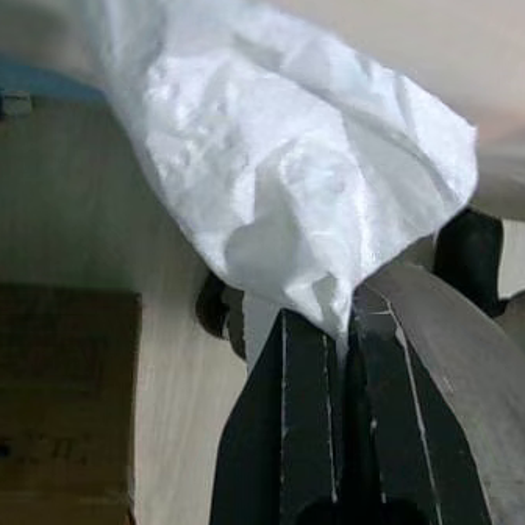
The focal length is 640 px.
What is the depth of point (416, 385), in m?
0.078
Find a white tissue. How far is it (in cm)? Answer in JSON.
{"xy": [302, 161], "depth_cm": 9.7}
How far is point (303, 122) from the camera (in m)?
0.098
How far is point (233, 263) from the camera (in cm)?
9.7
